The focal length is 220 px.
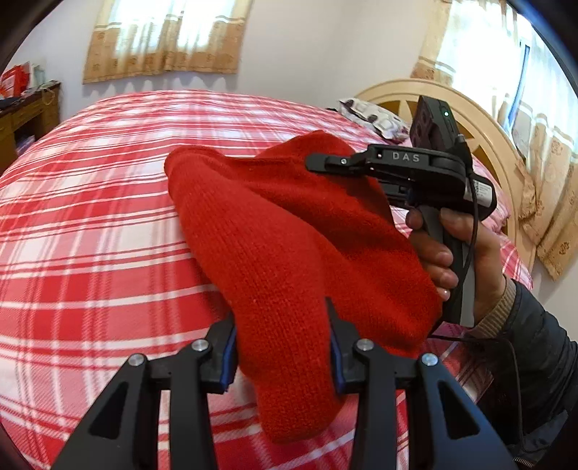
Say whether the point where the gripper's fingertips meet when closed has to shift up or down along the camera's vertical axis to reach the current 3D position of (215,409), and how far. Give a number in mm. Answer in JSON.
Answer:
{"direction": "down", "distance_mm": 80}

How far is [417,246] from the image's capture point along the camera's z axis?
160 millimetres

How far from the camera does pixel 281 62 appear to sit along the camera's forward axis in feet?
5.175

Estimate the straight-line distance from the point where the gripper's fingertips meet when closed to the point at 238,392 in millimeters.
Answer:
77

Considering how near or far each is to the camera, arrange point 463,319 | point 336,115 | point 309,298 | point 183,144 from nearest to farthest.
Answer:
point 309,298 < point 463,319 < point 183,144 < point 336,115

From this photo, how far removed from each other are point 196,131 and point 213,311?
0.449 m

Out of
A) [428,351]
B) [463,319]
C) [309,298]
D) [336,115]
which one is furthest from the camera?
[336,115]

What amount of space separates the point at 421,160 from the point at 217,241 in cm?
13.8

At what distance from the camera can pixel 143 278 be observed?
17.2 cm

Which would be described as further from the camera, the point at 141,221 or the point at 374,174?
the point at 141,221

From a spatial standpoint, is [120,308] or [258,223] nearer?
[258,223]

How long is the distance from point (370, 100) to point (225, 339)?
1.882m

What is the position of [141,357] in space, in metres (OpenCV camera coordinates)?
(-0.054, 0.043, 0.065)

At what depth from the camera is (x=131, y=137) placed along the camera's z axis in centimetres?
36.8

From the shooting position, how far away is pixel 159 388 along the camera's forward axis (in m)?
0.062

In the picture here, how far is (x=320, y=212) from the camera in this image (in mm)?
152

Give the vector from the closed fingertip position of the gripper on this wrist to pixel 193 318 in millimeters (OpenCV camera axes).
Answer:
(-72, 23, 32)

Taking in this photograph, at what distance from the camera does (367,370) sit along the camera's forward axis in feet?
0.209

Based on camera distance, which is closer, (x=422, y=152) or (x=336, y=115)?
(x=422, y=152)

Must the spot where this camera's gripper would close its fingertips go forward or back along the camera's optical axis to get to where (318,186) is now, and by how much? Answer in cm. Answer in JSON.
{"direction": "forward", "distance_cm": 4.0}

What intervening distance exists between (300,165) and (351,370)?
6.17 inches

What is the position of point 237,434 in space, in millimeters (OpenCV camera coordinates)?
(-31, 130, 110)

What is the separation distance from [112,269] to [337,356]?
0.207 meters

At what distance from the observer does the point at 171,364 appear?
69mm

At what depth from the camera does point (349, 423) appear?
4.95 inches

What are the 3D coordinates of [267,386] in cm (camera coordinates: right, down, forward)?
(-0.6, 6.0, 8.2)

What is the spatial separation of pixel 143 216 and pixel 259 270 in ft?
0.682
